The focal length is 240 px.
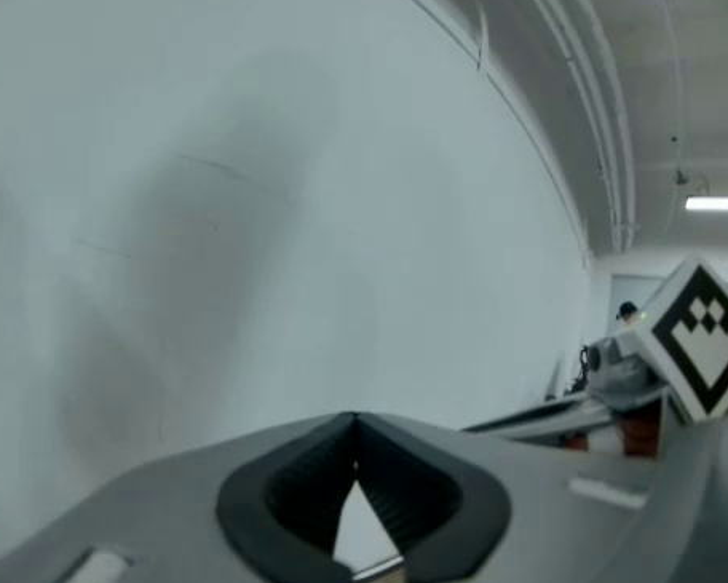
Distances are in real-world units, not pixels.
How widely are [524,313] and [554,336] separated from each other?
2.540 feet

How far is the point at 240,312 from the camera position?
0.36 metres

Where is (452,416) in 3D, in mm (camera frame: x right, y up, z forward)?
(309, -424, 752)

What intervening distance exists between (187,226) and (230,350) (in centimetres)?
21.0

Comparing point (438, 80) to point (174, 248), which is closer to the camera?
point (174, 248)

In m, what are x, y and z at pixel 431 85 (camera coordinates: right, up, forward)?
(0.223, 0.641, 0.610)

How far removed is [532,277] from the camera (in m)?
1.11

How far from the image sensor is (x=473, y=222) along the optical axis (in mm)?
736

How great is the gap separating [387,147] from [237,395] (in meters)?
0.60

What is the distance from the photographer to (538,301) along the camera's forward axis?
1.20 meters

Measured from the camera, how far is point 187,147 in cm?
29.0

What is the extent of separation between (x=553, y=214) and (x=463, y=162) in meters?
1.14

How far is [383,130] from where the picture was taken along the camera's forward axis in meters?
0.51

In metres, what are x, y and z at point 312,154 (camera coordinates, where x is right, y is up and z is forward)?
(-0.095, 0.263, 0.415)

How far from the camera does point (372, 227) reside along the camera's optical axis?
50.5 centimetres

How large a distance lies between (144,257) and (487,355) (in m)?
1.04

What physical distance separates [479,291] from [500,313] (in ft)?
0.71

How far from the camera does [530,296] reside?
1110mm

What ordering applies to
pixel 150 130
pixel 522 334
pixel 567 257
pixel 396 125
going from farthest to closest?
pixel 567 257
pixel 522 334
pixel 396 125
pixel 150 130

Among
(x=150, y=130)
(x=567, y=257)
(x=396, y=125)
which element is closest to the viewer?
(x=150, y=130)

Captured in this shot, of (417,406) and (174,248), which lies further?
(417,406)

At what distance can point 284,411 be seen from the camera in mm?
410
